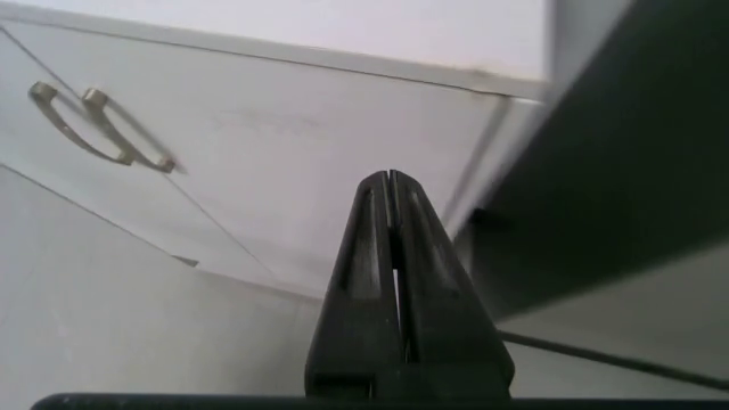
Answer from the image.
* **distance camera to the spot at pixel (137, 310):** 103.4 centimetres
* **estimated depth of the handles at (101, 123):** 29.4 centimetres
* **3D dist the handles at (101, 123) to the spot at pixel (669, 244):** 45.1 centimetres
